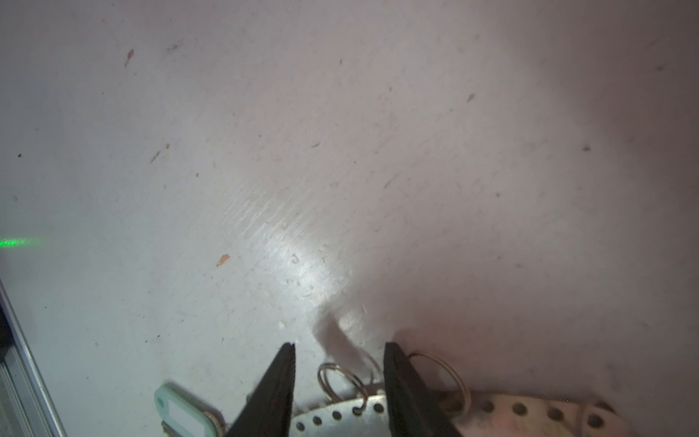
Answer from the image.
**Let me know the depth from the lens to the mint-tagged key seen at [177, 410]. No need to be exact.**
The camera is 14 cm from the mint-tagged key seen at [177, 410].

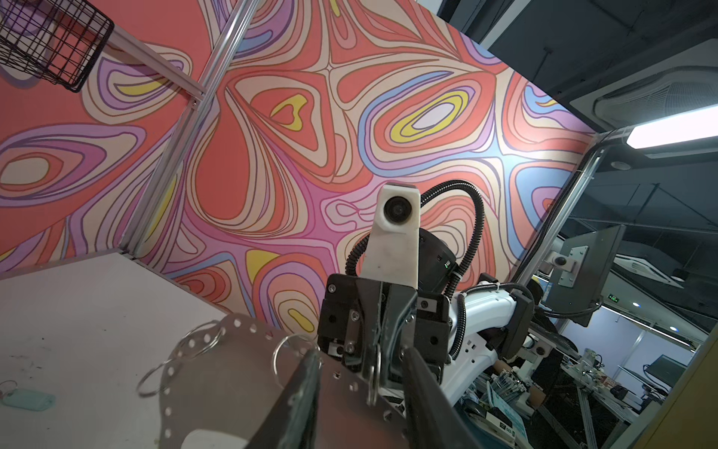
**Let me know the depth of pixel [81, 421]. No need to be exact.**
The camera is 34 cm from pixel [81, 421].

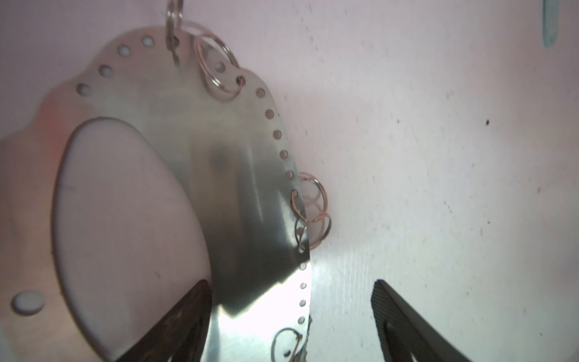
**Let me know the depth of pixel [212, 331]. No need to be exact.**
The camera is 10 cm from pixel [212, 331].

